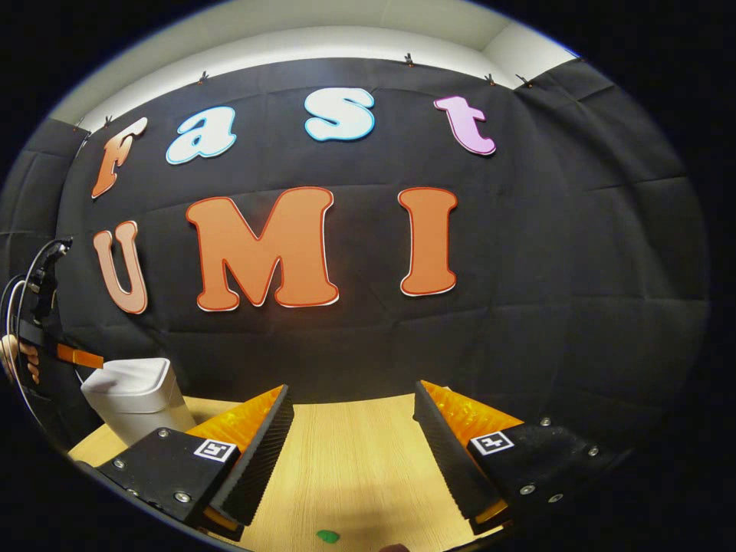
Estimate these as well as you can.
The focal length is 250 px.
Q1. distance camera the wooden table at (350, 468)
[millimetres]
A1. 376 millimetres.

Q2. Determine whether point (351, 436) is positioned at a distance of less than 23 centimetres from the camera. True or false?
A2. False.

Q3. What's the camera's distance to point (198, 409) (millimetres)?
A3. 535 millimetres.

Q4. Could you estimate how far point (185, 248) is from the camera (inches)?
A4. 19.4 inches.

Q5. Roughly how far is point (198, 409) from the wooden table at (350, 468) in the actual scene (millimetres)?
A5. 535 millimetres.

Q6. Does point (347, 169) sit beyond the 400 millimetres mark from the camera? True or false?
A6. True.

